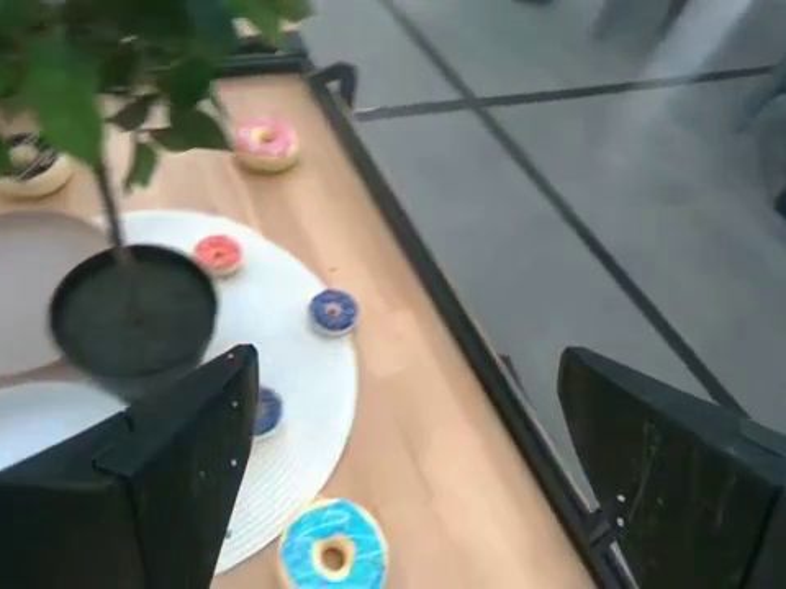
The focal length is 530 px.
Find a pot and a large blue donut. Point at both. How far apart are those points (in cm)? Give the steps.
Pot: pixel (135, 328), depth ≈ 39.9 cm
Large blue donut: pixel (328, 553), depth ≈ 39.0 cm
Offset in the image plane ≈ 22.2 cm
Depth offset = 39.9 − 39.0 = 0.9 cm
Total distance = √(offset in the image plane² + depth offset²) = √(22.2² + 0.9²) = 22.2 cm
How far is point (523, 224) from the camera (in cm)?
218.8
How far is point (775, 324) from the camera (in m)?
2.080
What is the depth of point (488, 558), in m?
0.432
